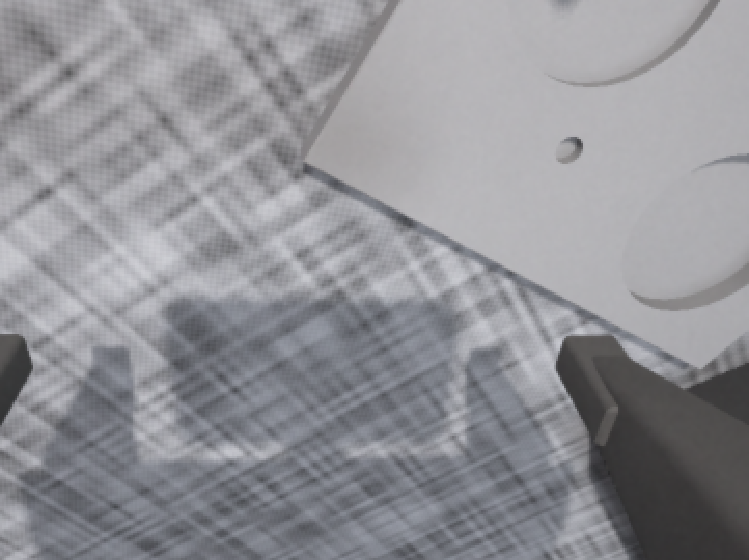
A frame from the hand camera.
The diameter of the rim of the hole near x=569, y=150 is 0.7cm.
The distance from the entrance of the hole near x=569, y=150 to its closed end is 0.3cm.
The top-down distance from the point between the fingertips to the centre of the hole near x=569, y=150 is 7.0cm.
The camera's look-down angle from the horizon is 54°.
